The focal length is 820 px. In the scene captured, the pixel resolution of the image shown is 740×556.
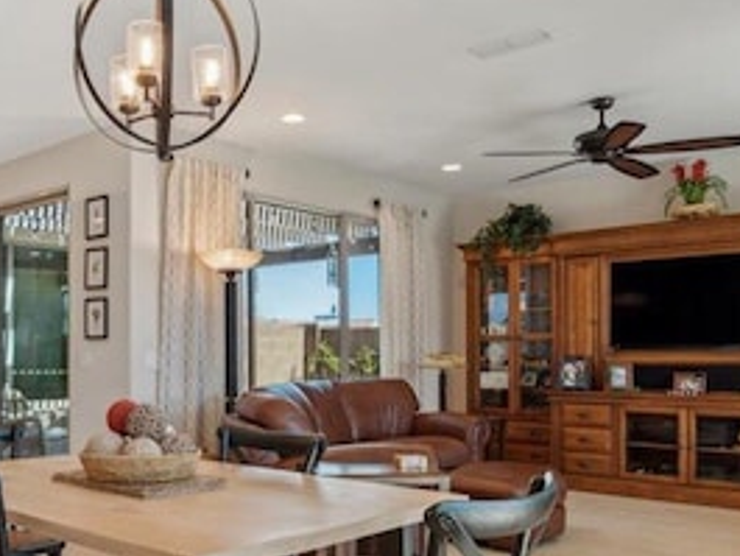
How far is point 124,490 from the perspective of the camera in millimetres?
2205

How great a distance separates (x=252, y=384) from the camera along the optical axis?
630 cm

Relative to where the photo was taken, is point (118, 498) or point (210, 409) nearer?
point (118, 498)

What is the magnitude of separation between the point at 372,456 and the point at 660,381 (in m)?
3.22

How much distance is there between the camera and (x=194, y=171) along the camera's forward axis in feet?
18.3

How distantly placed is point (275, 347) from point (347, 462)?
6.52 ft

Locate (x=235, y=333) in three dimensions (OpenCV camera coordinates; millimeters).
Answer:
(-1034, 427, 6123)

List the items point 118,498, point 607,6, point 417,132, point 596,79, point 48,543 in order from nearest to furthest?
point 118,498 < point 48,543 < point 607,6 < point 596,79 < point 417,132

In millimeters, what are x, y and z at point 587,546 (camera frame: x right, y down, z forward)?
(1249, 1617, 5148)

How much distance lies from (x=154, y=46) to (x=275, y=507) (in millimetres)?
1316

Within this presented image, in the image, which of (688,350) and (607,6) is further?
(688,350)

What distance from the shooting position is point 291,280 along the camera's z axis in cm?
686

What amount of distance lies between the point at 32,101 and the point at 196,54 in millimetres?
2733

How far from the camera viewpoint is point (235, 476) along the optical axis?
2.60 m

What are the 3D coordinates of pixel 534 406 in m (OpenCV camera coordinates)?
(1.39, 1.17, 7.70)

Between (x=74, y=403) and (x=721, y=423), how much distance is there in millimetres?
4793

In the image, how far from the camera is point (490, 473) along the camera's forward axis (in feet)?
16.4

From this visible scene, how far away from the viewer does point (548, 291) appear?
7687 mm

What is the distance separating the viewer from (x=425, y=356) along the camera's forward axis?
7.58 m

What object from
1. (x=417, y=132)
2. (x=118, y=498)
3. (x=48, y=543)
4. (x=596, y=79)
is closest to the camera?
(x=118, y=498)

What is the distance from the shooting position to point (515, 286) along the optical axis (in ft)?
25.6

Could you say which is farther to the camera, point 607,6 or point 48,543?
point 607,6

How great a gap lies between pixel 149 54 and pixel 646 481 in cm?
576
